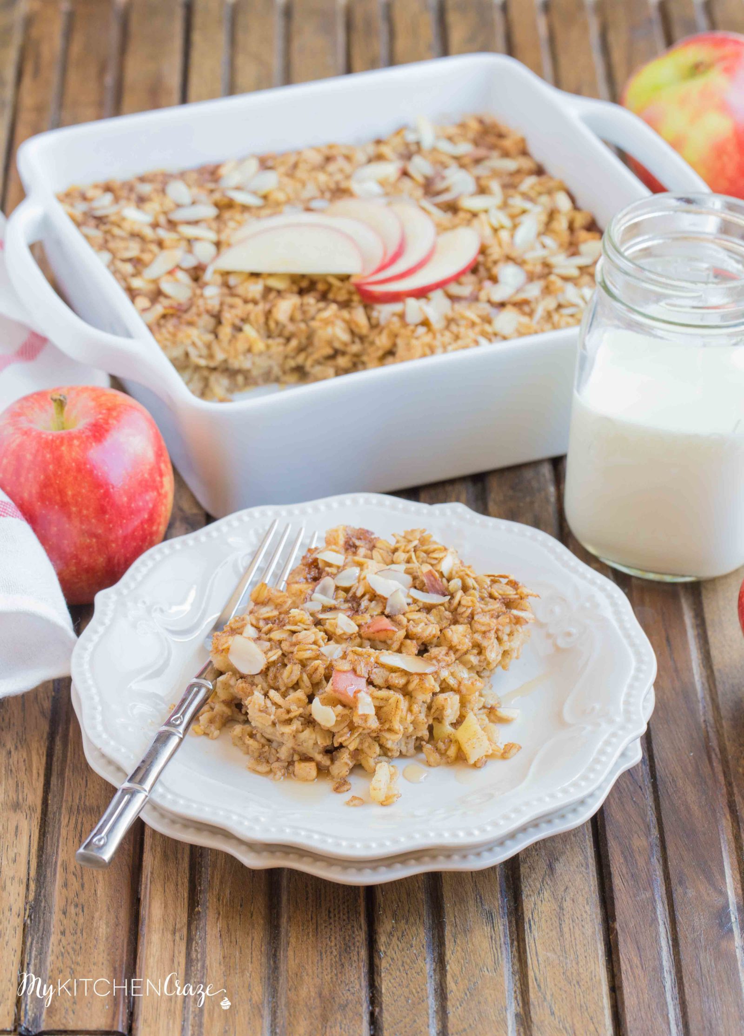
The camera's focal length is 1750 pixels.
(1) Tell me the distance between the camera and the white scalloped plate located at [433, 813].
(A) 84.3 centimeters (B) 58.9 centimeters
Solution: B
(2) What's the camera depth reading for the slice of apple garnish located at [322, 221]?
(A) 79.0 centimeters (B) 140.8 centimeters
Solution: A
(3) Which one is more distant from the lens: the silver fork located at [180, 715] or the white baking dish located at [348, 406]?
(A) the white baking dish (B) the silver fork
Solution: A
